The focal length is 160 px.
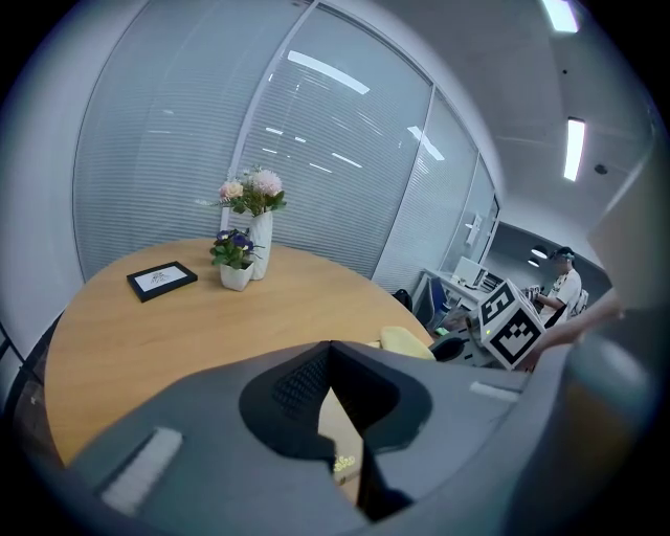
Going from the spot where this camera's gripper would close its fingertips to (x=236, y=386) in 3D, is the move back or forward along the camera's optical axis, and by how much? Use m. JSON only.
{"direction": "back", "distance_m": 0.062}

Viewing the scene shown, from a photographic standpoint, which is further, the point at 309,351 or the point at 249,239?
the point at 249,239

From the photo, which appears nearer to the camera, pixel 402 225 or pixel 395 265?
pixel 402 225

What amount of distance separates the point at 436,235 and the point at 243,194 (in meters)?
1.714

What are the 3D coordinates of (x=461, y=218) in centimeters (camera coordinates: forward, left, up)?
(158.8, -157.7, 58.4)

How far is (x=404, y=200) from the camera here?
109.8cm

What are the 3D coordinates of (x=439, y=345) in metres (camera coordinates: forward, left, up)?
(0.216, -0.176, -0.133)

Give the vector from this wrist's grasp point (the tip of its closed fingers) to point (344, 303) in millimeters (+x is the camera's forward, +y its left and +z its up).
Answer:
(366, -30, -62)

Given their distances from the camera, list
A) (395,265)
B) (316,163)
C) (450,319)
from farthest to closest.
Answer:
(450,319)
(395,265)
(316,163)

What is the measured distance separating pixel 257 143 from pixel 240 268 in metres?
0.666

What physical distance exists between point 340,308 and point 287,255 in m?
0.379

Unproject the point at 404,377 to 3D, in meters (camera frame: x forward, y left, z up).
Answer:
(0.054, -0.030, -0.047)

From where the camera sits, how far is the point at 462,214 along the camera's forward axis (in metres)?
1.570

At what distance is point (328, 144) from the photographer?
736mm

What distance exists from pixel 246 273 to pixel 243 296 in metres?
0.056

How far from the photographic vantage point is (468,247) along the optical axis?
6.577 feet

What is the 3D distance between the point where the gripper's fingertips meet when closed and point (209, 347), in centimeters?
23.9

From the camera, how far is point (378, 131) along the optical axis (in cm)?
79.9

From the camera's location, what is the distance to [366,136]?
790mm

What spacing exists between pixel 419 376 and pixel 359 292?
1.743ft

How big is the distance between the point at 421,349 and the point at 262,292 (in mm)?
378

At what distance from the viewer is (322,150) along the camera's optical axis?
2.424 ft

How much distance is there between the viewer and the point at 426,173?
1.083m

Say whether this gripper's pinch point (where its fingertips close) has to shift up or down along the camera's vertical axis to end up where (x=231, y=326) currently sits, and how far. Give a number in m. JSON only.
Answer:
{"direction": "down", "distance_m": 0.061}

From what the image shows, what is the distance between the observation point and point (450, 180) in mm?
1253

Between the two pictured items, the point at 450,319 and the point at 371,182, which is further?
the point at 450,319

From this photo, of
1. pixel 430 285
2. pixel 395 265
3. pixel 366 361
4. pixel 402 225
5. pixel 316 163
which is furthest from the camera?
pixel 395 265
